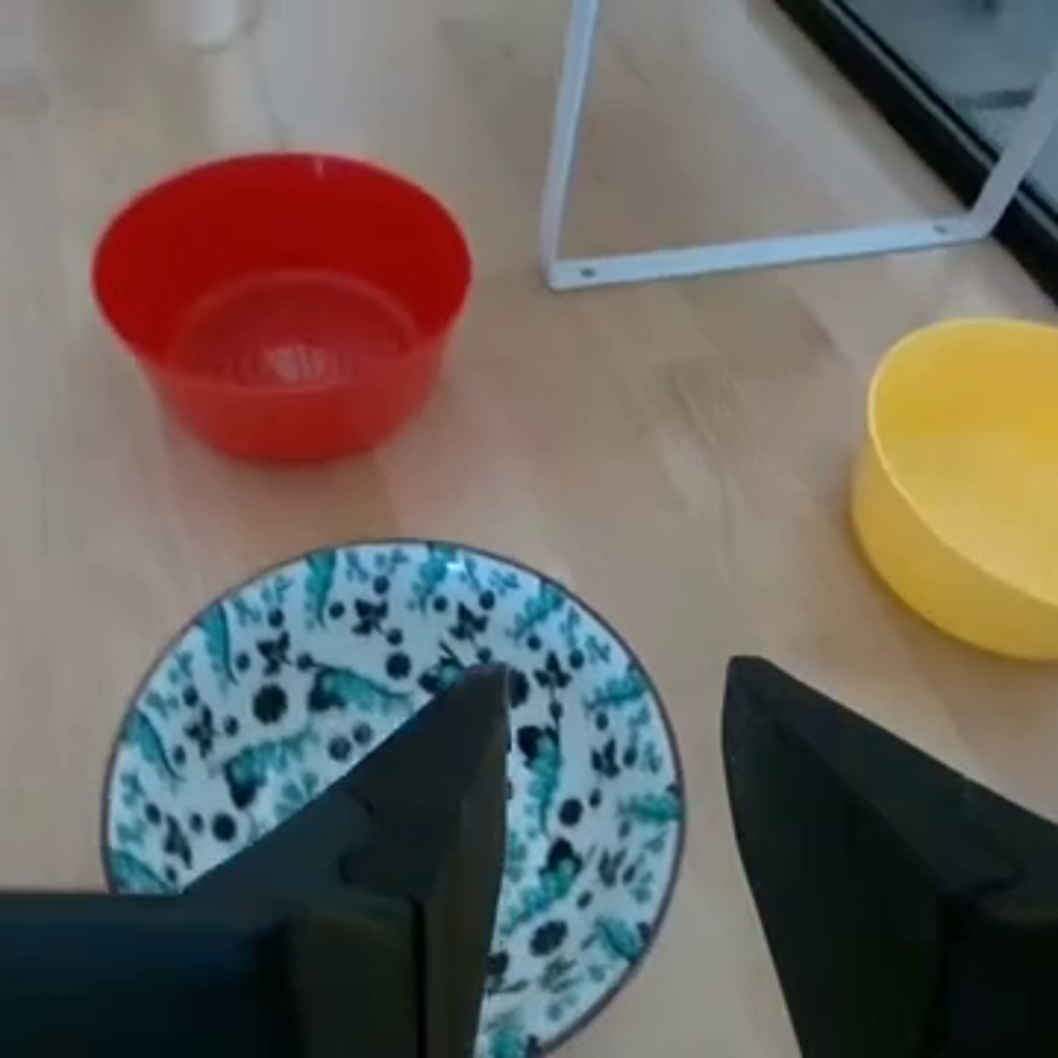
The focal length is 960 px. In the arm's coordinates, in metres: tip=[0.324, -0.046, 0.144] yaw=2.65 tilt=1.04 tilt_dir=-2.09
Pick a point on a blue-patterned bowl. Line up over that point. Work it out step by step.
Blue-patterned bowl: at (292, 706)
Spot straight below the gripper: (534, 970)
Gap right in the picture ≈ -0.061 m
Gap up in the picture ≈ 0.063 m
Picture right, in the arm's axes = (cos(yaw), sin(yaw)) = (cos(2.65), sin(2.65)) = (-0.882, 0.472)
Picture up, in the arm's axes = (-sin(yaw), cos(yaw)) = (-0.472, -0.882)
Move = gap right × picture right + gap up × picture up = -0.061 × (-0.882, 0.472) + 0.063 × (-0.472, -0.882) = (0.024, -0.084) m
New position = tip + move = (0.324, -0.046) + (0.024, -0.084) = (0.348, -0.130) m
Length of the move = √(0.024² + (-0.084)²) = 0.087 m
Lined up already (within 0.02 m)? 0.087 ≥ 0.02, so no
